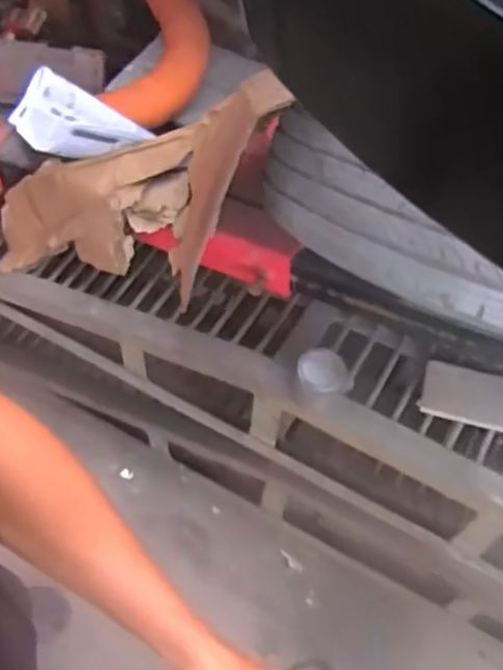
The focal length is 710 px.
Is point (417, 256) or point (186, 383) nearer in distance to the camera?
point (417, 256)

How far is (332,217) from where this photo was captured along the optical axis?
0.92 metres

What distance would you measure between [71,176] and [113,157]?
0.274 ft

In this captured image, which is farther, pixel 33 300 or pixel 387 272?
pixel 33 300

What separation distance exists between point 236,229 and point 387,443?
423mm

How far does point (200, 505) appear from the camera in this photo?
1530 millimetres

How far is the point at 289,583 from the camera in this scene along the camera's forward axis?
57.25 inches

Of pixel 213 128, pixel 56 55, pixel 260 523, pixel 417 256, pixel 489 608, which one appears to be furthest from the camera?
pixel 56 55

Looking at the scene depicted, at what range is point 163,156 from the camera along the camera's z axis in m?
1.22

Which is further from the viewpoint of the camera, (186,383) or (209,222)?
(186,383)

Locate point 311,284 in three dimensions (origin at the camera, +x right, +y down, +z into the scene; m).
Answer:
(0.096, -0.082, 1.177)

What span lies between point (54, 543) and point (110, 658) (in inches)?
38.22

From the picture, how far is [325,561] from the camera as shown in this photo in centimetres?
144.5

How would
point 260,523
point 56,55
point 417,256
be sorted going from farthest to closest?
1. point 56,55
2. point 260,523
3. point 417,256

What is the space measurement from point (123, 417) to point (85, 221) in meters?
0.46

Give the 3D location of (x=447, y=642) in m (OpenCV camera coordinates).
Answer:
(0.370, 0.584, 1.361)

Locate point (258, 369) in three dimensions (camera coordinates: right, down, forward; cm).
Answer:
(0.9, 5.6, 113.9)

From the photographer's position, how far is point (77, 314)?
1291 millimetres

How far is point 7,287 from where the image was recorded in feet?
4.45

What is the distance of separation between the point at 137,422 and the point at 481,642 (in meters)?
0.80

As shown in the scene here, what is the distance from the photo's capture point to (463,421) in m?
1.12

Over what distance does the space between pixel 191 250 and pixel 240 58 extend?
2.299 ft

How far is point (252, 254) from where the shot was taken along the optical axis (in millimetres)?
1188
